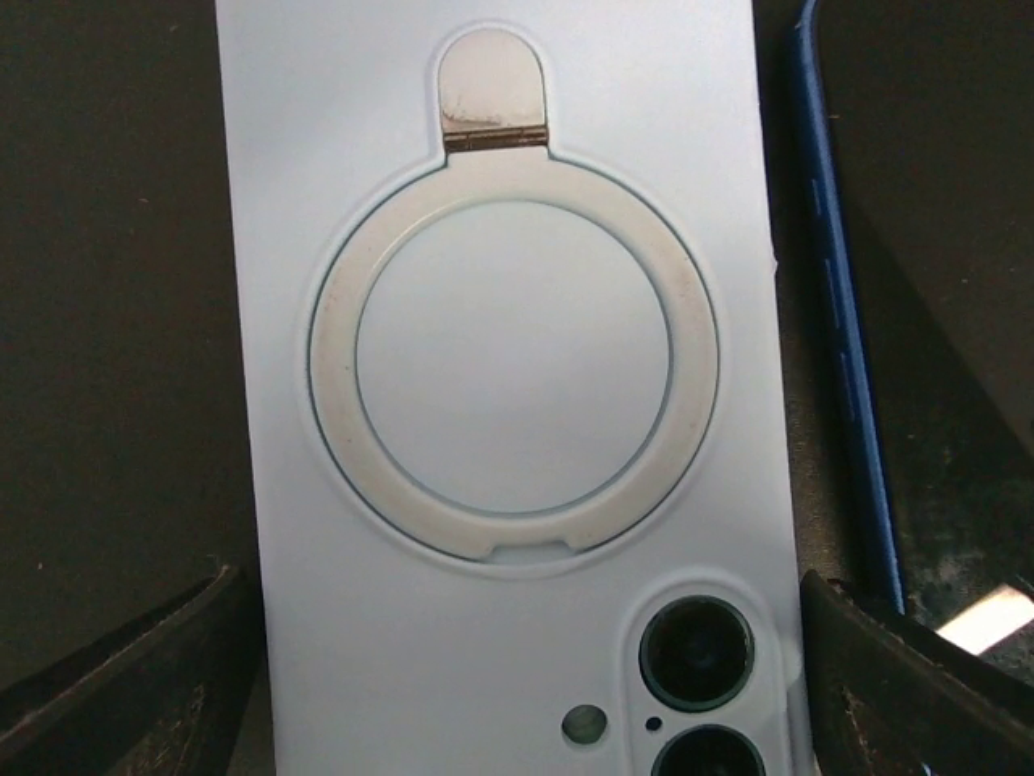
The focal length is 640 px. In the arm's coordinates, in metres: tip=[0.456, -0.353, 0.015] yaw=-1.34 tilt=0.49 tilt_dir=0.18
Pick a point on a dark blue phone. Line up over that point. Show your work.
Dark blue phone: at (913, 92)
Going straight down, the gripper lands at: (522, 612)
Offset right in the picture ≈ 0.060 m
Offset up in the picture ≈ 0.078 m
Picture right, in the arm's axes = (cos(yaw), sin(yaw)) = (cos(-1.34), sin(-1.34)) = (0.229, -0.973)
Picture up, in the arm's axes = (-sin(yaw), cos(yaw)) = (0.973, 0.229)
Move = offset right × picture right + offset up × picture up = 0.060 × (0.229, -0.973) + 0.078 × (0.973, 0.229) = (0.090, -0.041) m
Goal = tip + move = (0.456, -0.353) + (0.090, -0.041) = (0.546, -0.394) m
Distance to move = √(0.090² + (-0.041)²) = 0.099 m
Lined up already (within 0.02 m)? 0.099 ≥ 0.02, so no
